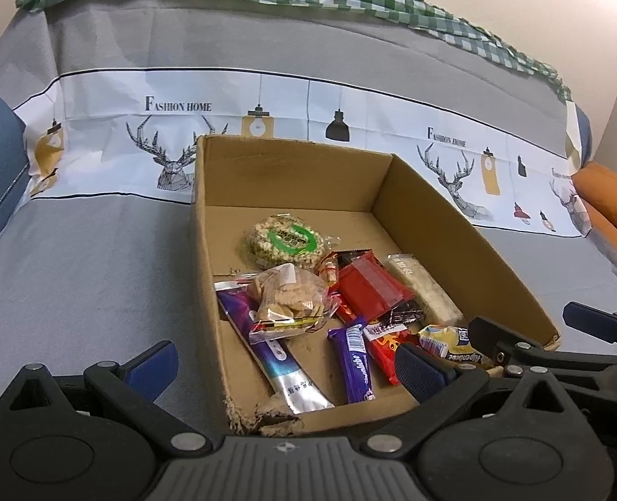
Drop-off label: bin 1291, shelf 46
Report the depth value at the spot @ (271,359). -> 26.0 centimetres
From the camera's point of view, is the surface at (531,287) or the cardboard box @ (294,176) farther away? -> the surface at (531,287)
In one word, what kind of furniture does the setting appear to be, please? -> Sofa
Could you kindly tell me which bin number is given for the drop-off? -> Bin 1291
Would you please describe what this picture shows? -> An open cardboard box holding assorted packaged snacks sits on a grey fabric surface, with black gripper fingers in the foreground and a printed deer-and-lamp cloth behind it.
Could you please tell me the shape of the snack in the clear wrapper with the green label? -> Round
